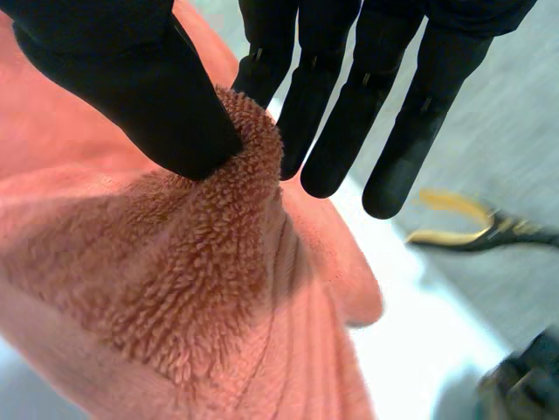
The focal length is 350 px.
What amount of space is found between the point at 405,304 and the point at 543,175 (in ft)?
0.977

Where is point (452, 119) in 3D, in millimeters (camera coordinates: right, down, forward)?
(280, -139, 542)

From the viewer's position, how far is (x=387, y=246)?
50.9 cm

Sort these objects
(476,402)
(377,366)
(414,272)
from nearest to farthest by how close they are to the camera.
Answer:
(377,366) < (476,402) < (414,272)

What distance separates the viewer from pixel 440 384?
33.4 centimetres

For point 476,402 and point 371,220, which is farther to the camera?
point 371,220

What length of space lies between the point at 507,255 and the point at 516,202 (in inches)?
3.31

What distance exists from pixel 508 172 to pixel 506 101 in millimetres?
105

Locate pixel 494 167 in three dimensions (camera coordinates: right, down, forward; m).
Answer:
(0.336, -0.061, 0.525)

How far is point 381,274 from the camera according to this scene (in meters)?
0.425

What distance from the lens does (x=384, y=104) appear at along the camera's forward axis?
1.941 feet

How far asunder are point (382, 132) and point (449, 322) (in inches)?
12.64

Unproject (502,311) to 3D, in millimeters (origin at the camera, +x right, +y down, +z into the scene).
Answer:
(366, 169, 552)

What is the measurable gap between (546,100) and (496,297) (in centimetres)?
30.7

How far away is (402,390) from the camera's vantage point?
289 millimetres

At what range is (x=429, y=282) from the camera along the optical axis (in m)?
0.522

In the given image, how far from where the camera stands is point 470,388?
0.366 metres

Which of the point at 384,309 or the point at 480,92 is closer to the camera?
the point at 384,309

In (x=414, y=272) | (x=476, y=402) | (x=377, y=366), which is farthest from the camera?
(x=414, y=272)

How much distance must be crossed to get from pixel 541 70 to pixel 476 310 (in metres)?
0.377

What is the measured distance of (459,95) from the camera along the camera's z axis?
0.533 metres

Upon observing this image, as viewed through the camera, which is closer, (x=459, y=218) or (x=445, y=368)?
(x=445, y=368)

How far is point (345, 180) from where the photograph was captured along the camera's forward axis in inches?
23.83
